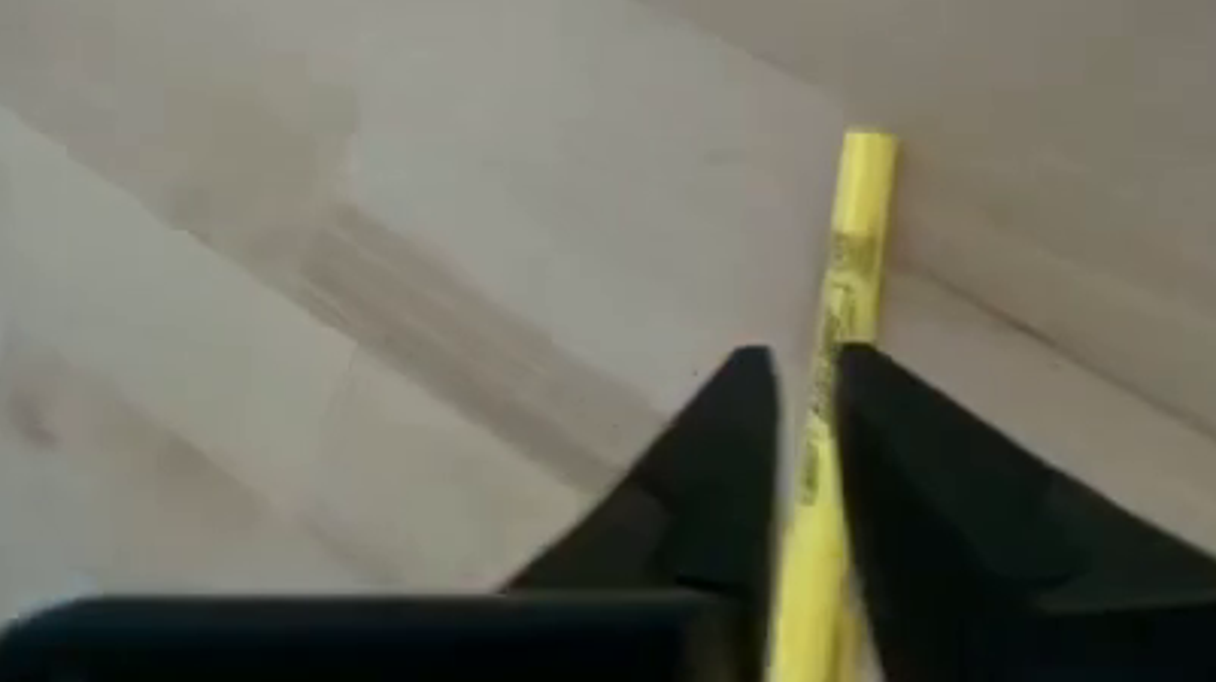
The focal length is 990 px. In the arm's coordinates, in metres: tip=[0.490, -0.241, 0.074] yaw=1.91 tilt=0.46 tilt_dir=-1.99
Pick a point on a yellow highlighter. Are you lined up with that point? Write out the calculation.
Yellow highlighter: at (814, 619)
Spot straight below the gripper: (899, 295)
Gap right in the image ≈ -0.014 m
Gap up in the image ≈ -0.061 m
Image right, in the arm's axes = (cos(yaw), sin(yaw)) = (cos(1.91), sin(1.91)) = (-0.333, 0.943)
Image up, in the arm's axes = (-sin(yaw), cos(yaw)) = (-0.943, -0.333)
Move = gap right × image right + gap up × image up = -0.014 × (-0.333, 0.943) + (-0.061) × (-0.943, -0.333) = (0.062, 0.007) m
Target = tip + move = (0.490, -0.241) + (0.062, 0.007) = (0.552, -0.234) m
Distance to move = √(0.062² + 0.007²) = 0.062 m
Lined up (within 0.02 m)? 0.062 ≥ 0.02, so no
